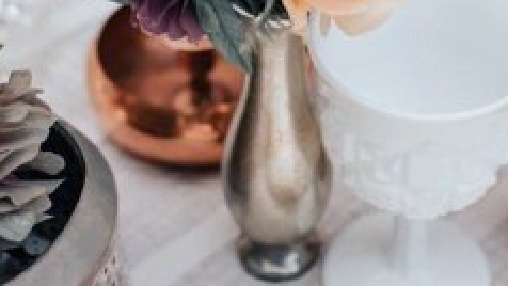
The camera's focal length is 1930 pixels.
(1) Straight-line distance, the milk glass pedestal cup seen at column 421, row 146 to the tarnished silver vase seen at column 276, row 161?
Solution: 7.3 centimetres
(2) What's the depth to the milk glass pedestal cup seen at column 421, row 146?
Solution: 73.0 centimetres
(3) Depth estimate for the tarnished silver vase seen at column 276, row 161, please.
Solution: 77.4 centimetres
(4) What's the camera's distance to the point at column 227, row 255?
Solution: 82.0 centimetres
(5) How distant is the point at column 205, row 133 from the point at column 112, row 75?
Solution: 5.4 centimetres
(6) how far the point at column 436, row 94 from the point at column 227, row 255
Solution: 11.3 centimetres
(7) The point at column 112, row 75 is how far from the camera?
Solution: 87.0 centimetres
(8) How far is the point at column 205, row 133 from where the picture was taken?
Solution: 84.9 centimetres
